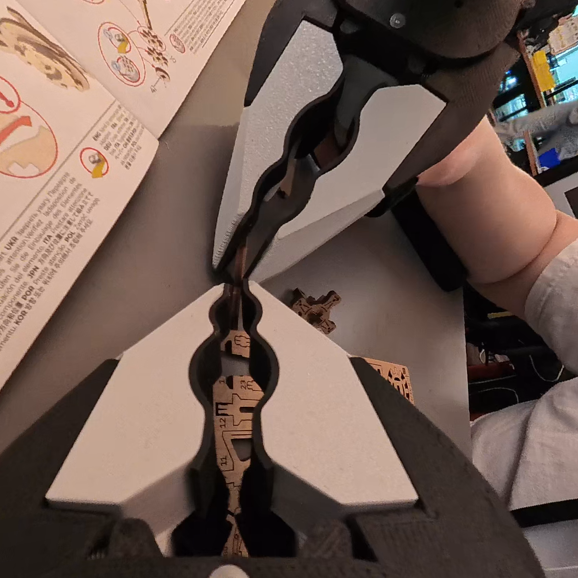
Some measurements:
Estimate the distance from the camera to the spot at <58, 380>. Use inches. Return JSON.
=> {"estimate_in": 4.0}
I'm trying to figure out if the spot at <154, 115> or the spot at <449, 398> is closer to the camera. Which? Return JSON.
=> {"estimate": "spot at <154, 115>"}
For this image, determine the depth of the spot at <245, 526>. Use inches. Return JSON.
=> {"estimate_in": 5.3}
Of the two, the spot at <261, 66> and the spot at <296, 512>, which is closest to the camera? Return JSON.
=> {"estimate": "spot at <296, 512>"}
Find the distance between the spot at <524, 150> and the camera. Use inches. Return JSON.
=> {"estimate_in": 142.6}
